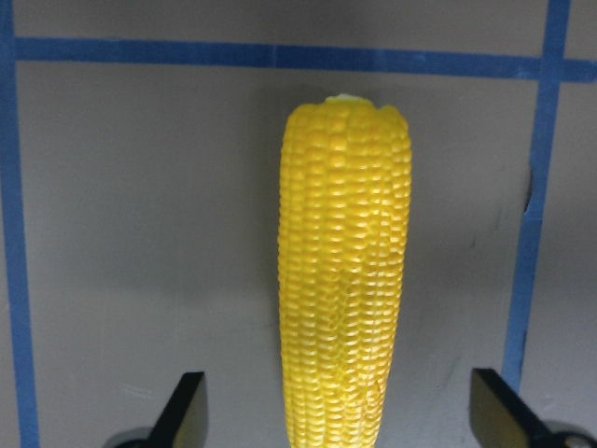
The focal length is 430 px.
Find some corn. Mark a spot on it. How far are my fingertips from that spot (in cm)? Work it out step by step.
Where the fingertips would meet: at (334, 380), depth ≈ 16.0 cm
Corn: at (345, 167), depth ≈ 14.7 cm
Forward = object depth − fingertip depth = 14.7 − 16.0 = -1.3 cm
Right of the fingertips ≈ 0.3 cm
Down from the fingertips ≈ -7.7 cm
Total distance = √(forward² + right² + down²) = √((-1.3)² + 0.3² + (-7.7)²) = 7.8 cm
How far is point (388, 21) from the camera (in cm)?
18.2
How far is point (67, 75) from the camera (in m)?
0.184
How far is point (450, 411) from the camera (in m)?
0.213
